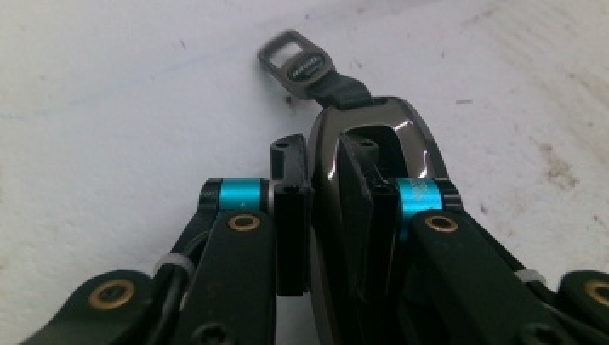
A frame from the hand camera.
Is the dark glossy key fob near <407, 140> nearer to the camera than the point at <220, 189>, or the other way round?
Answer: point at <220, 189>
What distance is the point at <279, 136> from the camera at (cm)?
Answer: 14.9
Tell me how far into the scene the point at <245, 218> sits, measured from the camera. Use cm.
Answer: 7.6
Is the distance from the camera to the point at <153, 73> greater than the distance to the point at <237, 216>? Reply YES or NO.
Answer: YES
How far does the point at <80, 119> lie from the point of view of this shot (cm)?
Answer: 13.9
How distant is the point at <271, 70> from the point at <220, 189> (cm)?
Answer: 8.8
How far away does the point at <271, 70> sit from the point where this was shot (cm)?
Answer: 16.0
